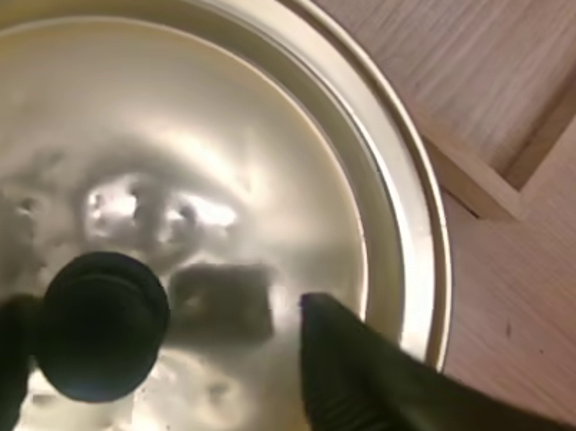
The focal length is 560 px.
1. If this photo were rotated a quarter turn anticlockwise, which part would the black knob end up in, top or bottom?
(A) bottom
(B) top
(A) bottom
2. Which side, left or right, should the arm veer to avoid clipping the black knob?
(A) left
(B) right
(B) right
